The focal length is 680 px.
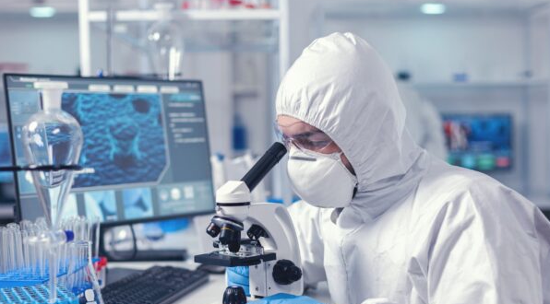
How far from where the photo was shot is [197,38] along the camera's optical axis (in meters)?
2.58

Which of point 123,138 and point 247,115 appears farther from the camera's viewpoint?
point 247,115

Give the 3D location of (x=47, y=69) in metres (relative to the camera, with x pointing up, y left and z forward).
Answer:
(0.56, 1.54, 4.63)

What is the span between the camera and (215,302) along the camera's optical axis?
4.19 ft

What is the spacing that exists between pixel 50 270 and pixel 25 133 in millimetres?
280

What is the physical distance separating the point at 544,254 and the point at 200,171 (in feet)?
2.89

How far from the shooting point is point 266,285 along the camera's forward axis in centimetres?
128

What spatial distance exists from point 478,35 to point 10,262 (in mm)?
3990

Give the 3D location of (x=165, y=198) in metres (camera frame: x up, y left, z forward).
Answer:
(-0.11, 0.27, 1.69)

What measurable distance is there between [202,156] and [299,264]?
1.79 ft

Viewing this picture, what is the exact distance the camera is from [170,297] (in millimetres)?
1390

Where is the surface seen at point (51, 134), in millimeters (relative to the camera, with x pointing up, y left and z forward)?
(30, 376, 1149)

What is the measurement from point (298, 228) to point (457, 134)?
3020 mm

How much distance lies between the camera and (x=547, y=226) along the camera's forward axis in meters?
1.25

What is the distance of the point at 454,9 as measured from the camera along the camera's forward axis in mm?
4418

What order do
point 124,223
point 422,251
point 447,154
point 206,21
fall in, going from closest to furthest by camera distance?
point 422,251, point 124,223, point 206,21, point 447,154

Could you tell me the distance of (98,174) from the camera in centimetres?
154

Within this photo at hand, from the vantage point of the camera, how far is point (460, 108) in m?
4.56

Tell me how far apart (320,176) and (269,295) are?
248 mm

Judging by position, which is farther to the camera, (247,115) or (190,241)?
(247,115)

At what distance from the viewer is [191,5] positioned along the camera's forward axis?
7.14 feet

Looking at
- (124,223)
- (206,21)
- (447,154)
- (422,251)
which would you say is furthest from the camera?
(447,154)

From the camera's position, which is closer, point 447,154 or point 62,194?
point 62,194
